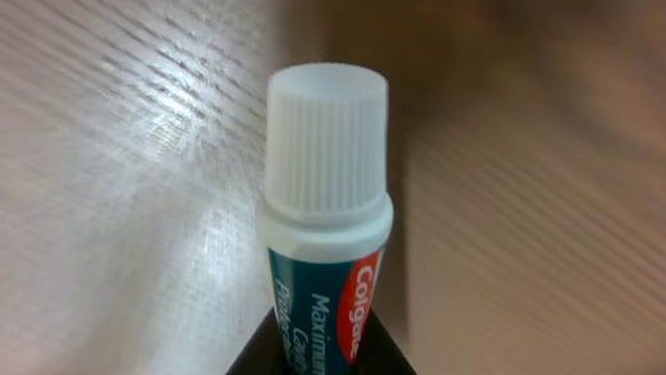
viewer distance to the spot at <509, 349>: 16 cm
range to the spot at <76, 352>: 16 cm
farther from camera (the spot at <546, 275> vs the spot at <617, 160>): the spot at <546, 275>
depth at the spot at <496, 308>: 15 cm
